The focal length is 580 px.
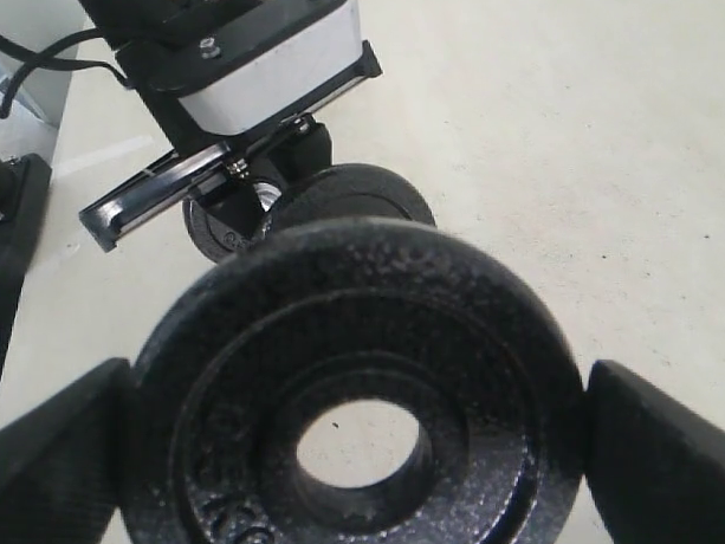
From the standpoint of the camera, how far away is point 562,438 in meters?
0.113

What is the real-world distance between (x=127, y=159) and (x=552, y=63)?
38.4cm

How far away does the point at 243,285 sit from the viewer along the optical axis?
0.101m

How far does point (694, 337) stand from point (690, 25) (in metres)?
0.293

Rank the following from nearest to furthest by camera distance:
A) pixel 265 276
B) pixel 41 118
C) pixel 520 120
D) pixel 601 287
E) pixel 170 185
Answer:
pixel 265 276 < pixel 170 185 < pixel 601 287 < pixel 520 120 < pixel 41 118

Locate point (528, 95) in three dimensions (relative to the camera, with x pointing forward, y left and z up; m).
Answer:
(0.462, -0.132, 0.142)

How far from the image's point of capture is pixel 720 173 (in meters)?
0.375

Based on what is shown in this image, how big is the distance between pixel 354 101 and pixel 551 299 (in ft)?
0.854

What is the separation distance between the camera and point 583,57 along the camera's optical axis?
1.552 feet

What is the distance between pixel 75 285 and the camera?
0.452m

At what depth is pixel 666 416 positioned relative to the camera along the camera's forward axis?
0.093 metres

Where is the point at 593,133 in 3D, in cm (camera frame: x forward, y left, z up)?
(42.1, -16.7, 10.1)

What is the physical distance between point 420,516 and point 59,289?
0.418 m

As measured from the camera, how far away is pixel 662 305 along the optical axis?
33.2cm

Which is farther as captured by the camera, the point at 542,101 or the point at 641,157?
the point at 542,101

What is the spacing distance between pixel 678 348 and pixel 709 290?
1.70 inches

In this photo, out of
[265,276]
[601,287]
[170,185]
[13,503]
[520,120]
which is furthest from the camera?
[520,120]

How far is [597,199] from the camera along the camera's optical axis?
0.385 metres

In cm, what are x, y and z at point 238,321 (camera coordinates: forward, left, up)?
(10.2, 2.2, -0.8)

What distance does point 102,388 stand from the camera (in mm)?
103

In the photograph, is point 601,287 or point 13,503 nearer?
point 13,503

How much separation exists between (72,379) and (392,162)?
0.273m

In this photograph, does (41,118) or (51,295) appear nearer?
(51,295)
